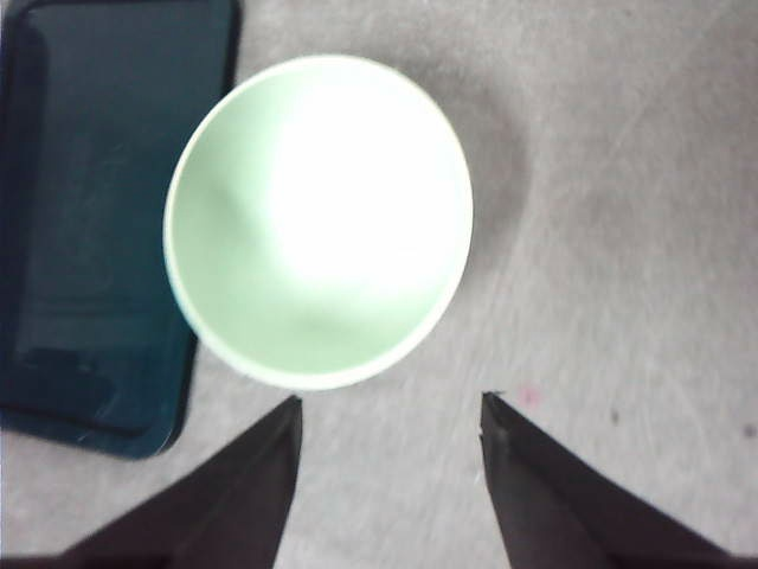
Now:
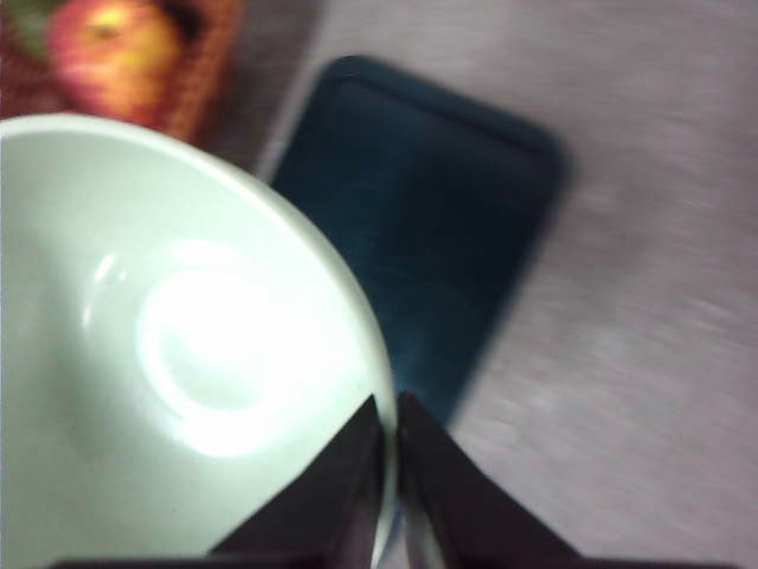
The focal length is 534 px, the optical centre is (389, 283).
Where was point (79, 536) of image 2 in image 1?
out of view
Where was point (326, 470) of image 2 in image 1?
on the gripper
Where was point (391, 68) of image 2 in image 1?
out of view
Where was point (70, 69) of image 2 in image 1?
out of view
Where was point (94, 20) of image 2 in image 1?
out of view
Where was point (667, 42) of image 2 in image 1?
out of view
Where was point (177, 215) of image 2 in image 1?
out of view
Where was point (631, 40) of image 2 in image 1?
out of view
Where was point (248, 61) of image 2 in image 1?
out of view
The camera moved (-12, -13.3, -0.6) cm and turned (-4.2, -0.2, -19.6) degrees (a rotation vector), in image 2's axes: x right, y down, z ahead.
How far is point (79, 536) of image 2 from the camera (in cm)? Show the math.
In image 1: out of view, so can't triangulate
Depth ≈ 15.0 cm
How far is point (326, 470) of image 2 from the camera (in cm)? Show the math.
In image 1: it moves with the camera, so can't triangulate
Depth ≈ 8.8 cm
